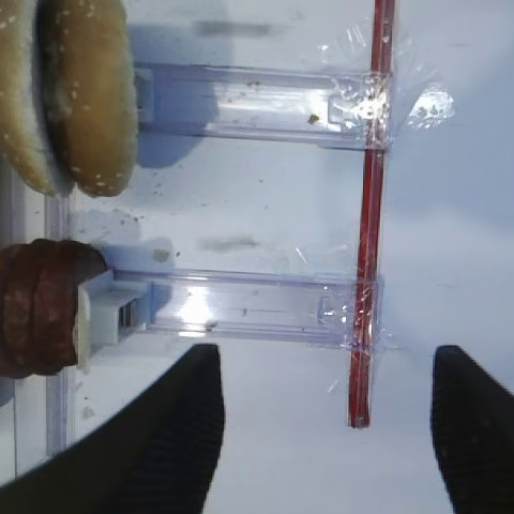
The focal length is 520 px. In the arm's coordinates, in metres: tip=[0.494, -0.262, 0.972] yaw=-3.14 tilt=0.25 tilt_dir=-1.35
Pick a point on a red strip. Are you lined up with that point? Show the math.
Red strip: at (369, 214)
Where the gripper would land: (342, 261)
Gap right in the image ~ 0.014 m
Gap up in the image ~ 0.025 m
Image right, in the arm's axes = (cos(yaw), sin(yaw)) = (cos(-3.14), sin(-3.14)) = (-1.000, -0.002)
Image up, in the arm's axes = (-sin(yaw), cos(yaw)) = (0.002, -1.000)
Move = gap right * image right + gap up * image up = 0.014 * (-1.000, -0.002) + 0.025 * (0.002, -1.000) = (-0.014, -0.025) m
Goal = tip + move = (0.494, -0.262) + (-0.014, -0.025) = (0.480, -0.287) m
Length of the move = sqrt((-0.014)**2 + (-0.025)**2) = 0.029 m
Lined up (within 0.02 m)? 0.029 >= 0.02, so no
